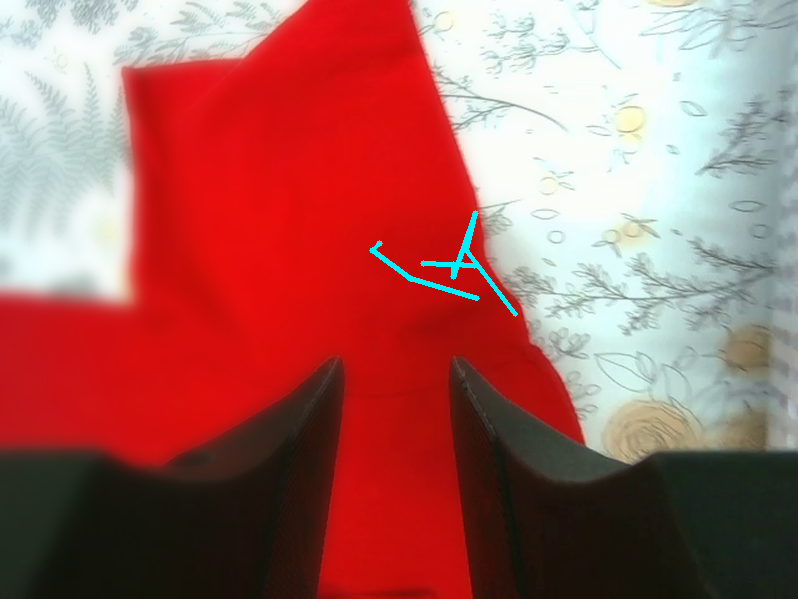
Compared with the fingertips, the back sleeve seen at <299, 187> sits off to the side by 48 millimeters left.
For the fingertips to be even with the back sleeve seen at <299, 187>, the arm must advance 117 millimeters.
